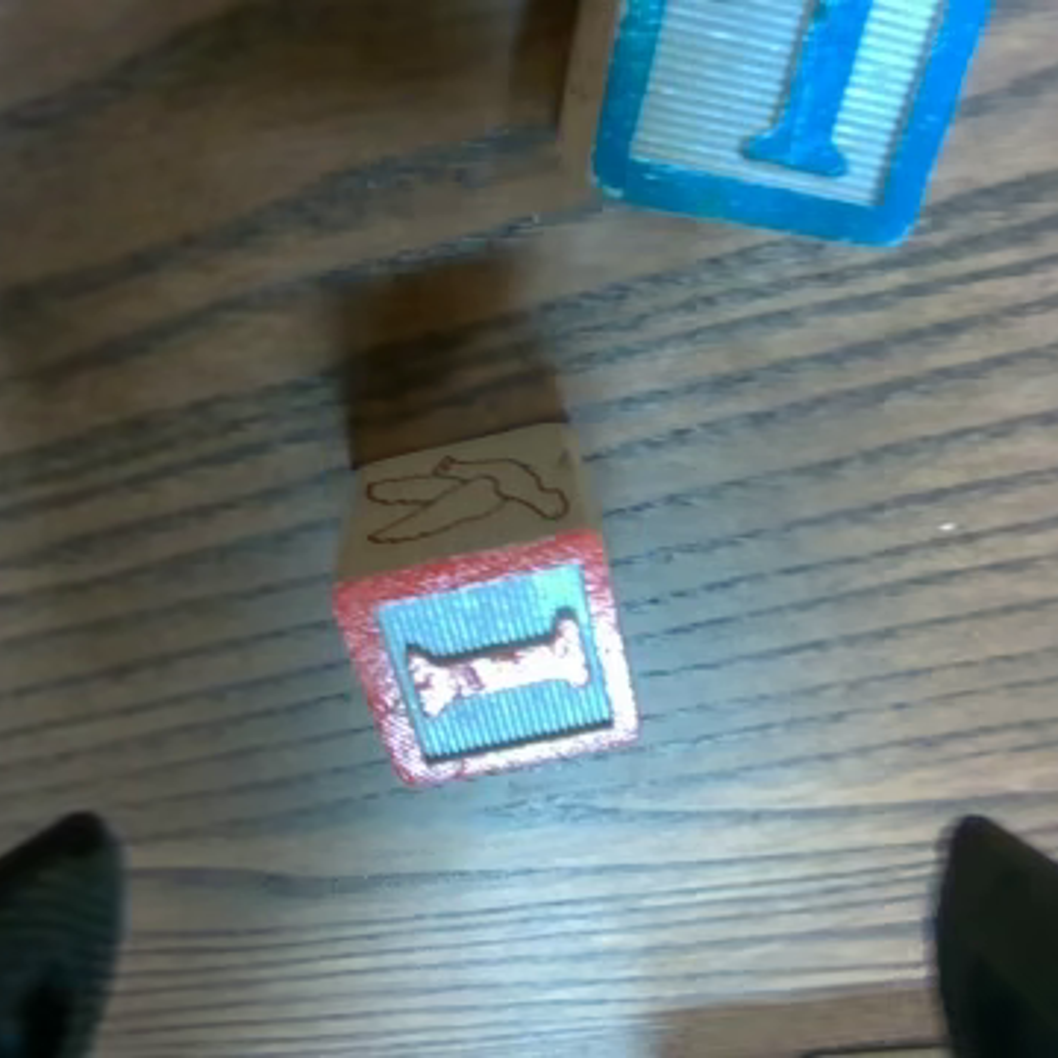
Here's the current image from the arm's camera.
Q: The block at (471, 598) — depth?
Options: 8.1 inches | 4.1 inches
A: 4.1 inches
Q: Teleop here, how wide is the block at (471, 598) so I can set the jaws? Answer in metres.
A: 0.030 metres
